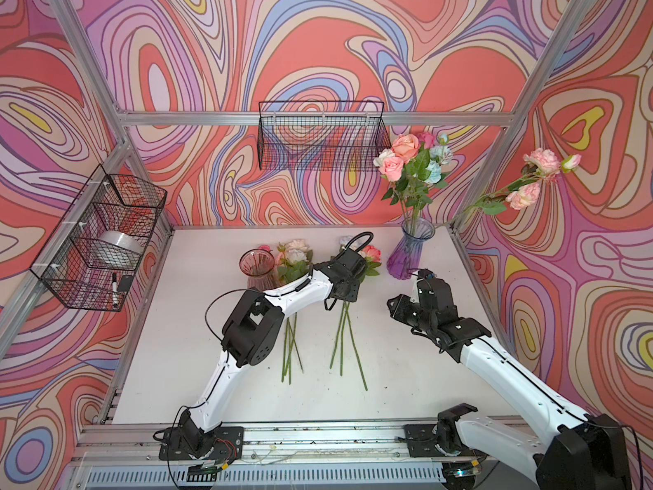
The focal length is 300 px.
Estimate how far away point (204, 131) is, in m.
0.97
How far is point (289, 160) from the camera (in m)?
1.05
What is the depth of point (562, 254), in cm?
76.8
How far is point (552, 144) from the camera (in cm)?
80.4
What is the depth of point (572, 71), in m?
0.75
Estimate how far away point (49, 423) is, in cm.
67.1
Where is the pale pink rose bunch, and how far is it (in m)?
(540, 164), 0.671 m
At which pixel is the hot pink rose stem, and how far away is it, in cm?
(428, 140), 88.1 cm
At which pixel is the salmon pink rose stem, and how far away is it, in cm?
(405, 147), 77.9 cm
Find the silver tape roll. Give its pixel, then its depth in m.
(114, 241), 0.751 m
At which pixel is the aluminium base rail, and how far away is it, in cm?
(368, 455), 73.8 cm
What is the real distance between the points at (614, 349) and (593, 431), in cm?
34.0
